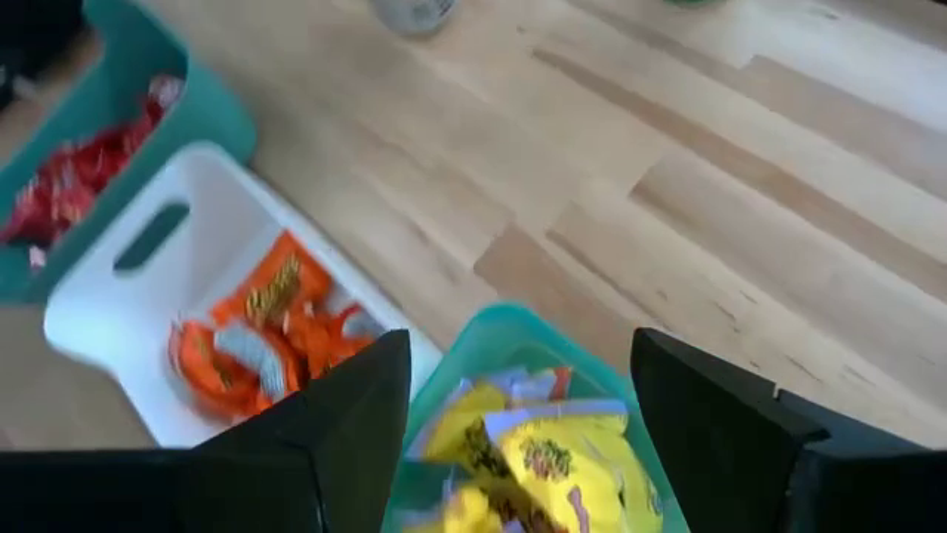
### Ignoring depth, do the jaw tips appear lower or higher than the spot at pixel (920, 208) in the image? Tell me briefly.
The jaw tips are lower in the image.

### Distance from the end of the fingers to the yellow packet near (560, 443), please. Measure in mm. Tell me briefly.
Close to 112 millimeters.

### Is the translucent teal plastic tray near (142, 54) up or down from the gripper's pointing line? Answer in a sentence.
For pointing at the translucent teal plastic tray near (142, 54), the required vertical shift in the gripper frame is up.

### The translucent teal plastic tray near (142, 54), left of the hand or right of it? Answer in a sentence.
It's left for the translucent teal plastic tray near (142, 54).

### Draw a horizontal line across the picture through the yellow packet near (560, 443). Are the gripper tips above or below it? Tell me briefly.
In the picture, the gripper tips are above the yellow packet near (560, 443).

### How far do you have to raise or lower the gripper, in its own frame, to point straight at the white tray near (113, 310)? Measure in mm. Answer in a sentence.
The up/down offset of the white tray near (113, 310) from the tool axis, in the end effector's frame, is 68 millimeters down.

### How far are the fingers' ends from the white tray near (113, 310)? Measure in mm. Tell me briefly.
My estimate: 291 millimeters.

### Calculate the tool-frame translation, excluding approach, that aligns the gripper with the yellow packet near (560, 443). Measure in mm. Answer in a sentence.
The sideways and vertical offset from the gripper's axis to the yellow packet near (560, 443) is 22 millimeters to the right and 86 millimeters down.

